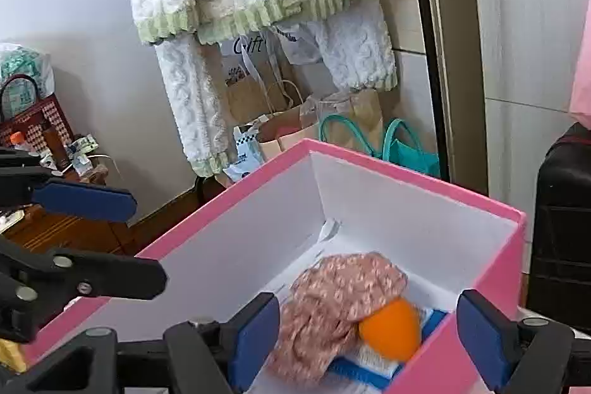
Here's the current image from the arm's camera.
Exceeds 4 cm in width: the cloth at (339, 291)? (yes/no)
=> Yes
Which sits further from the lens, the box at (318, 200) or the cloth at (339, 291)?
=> The box
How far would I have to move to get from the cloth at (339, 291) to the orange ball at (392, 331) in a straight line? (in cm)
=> Approx. 4.4 cm
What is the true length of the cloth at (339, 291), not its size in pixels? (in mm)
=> Approx. 113 mm
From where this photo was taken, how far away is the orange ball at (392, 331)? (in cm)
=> Approx. 29.5 cm
